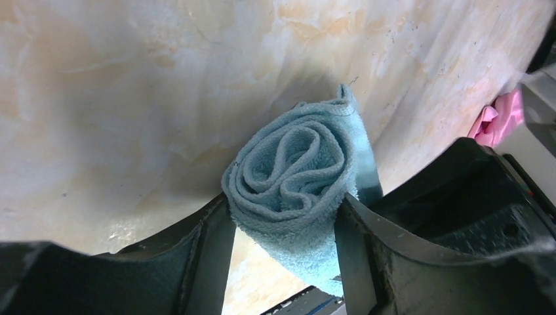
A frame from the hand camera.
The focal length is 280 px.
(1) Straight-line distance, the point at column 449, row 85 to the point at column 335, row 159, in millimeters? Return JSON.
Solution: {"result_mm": 236}
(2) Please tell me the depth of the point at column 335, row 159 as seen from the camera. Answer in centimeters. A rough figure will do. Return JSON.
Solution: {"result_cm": 13}
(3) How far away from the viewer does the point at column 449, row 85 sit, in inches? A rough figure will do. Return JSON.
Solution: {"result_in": 12}
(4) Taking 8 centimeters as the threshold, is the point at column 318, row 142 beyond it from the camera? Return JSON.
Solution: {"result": true}
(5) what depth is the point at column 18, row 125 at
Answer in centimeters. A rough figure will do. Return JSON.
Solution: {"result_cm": 8}
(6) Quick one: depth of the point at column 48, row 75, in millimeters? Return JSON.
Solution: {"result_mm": 76}
